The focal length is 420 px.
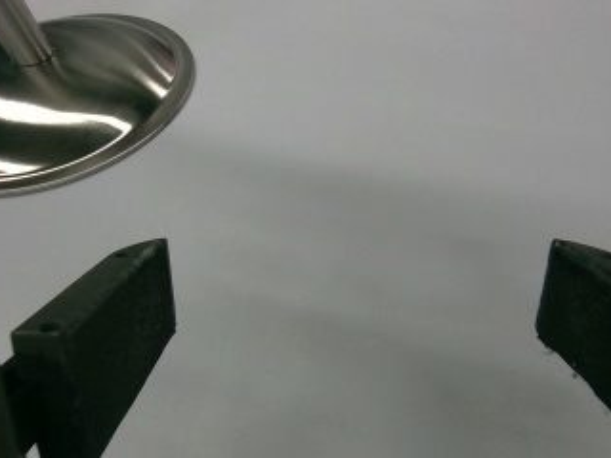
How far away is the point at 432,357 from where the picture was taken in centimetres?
12.3

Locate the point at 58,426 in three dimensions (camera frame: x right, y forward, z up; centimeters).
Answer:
(-3.4, 5.7, -2.7)

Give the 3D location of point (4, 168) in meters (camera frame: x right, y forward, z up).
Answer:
(-0.128, 0.179, 0.026)

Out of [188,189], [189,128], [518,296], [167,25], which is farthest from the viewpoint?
[167,25]

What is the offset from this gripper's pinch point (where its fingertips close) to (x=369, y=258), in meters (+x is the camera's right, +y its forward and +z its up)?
(0.010, 0.033, -0.004)

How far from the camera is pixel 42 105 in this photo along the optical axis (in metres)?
0.197

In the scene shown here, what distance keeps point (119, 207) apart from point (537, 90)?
19.4 cm

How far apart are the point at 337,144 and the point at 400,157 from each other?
28 mm

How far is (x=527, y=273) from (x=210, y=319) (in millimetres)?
107

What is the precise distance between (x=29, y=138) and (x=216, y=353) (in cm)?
13.7

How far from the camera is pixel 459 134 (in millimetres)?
178

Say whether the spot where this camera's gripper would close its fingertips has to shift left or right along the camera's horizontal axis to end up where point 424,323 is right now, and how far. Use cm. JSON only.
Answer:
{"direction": "right", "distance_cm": 2.5}

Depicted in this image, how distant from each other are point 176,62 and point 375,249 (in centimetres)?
14.7

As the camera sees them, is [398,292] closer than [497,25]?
Yes

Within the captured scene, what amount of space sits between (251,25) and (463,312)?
0.199 meters

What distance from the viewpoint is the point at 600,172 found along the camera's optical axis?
161 millimetres

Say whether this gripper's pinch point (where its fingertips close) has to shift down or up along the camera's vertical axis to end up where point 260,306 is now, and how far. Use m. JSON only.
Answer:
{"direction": "down", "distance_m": 0.019}

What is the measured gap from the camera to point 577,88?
0.192 meters

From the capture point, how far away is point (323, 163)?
0.567 ft

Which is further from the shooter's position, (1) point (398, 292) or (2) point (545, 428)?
(1) point (398, 292)

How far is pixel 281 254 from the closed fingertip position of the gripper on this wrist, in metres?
0.042

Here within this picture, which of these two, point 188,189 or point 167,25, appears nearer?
point 188,189

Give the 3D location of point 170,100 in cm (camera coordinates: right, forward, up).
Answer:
(-6.4, 19.9, 6.1)

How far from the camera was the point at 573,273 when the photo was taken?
0.076 metres

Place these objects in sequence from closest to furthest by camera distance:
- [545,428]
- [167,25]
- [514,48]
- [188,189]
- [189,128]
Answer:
1. [545,428]
2. [188,189]
3. [189,128]
4. [514,48]
5. [167,25]

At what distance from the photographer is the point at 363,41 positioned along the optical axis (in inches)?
8.85

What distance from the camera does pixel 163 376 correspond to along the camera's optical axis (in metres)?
0.126
